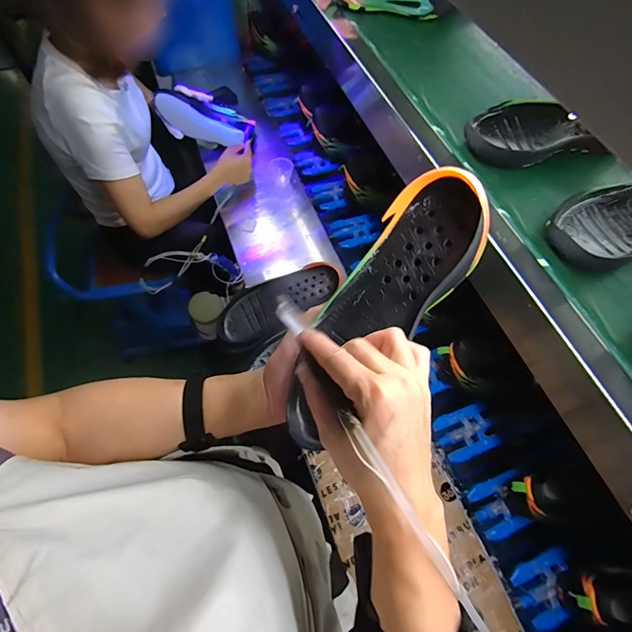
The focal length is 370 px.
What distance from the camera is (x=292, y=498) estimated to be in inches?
15.93

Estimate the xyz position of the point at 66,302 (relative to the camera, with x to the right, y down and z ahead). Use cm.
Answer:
(-111.5, -6.0, 166.7)

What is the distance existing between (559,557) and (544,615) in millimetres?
101

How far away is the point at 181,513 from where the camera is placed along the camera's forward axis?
279 mm

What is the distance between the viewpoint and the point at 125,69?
2.430 feet

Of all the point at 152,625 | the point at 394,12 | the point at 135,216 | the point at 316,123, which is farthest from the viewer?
the point at 316,123

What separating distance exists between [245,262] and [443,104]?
53.3cm

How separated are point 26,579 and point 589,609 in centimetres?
77.1

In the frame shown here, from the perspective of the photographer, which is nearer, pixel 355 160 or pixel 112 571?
pixel 112 571

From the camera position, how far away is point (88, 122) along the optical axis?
733 millimetres

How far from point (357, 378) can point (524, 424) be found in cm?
70.8

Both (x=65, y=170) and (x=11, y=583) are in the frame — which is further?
(x=65, y=170)

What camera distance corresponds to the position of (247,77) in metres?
1.427

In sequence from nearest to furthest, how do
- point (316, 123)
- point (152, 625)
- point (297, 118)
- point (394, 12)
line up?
point (152, 625)
point (394, 12)
point (316, 123)
point (297, 118)

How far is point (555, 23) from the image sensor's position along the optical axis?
84.9 centimetres

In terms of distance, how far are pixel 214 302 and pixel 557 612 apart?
88.7cm

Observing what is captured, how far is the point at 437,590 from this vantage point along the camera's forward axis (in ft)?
0.796

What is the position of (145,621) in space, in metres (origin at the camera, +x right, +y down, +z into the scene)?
(-0.091, 0.163, 0.198)

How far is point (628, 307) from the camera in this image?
0.441 m

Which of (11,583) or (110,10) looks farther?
(110,10)

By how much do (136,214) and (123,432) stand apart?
641 millimetres

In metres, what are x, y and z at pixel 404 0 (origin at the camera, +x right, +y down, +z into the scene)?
(0.168, -0.602, 0.713)

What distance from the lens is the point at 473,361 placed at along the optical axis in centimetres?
75.1
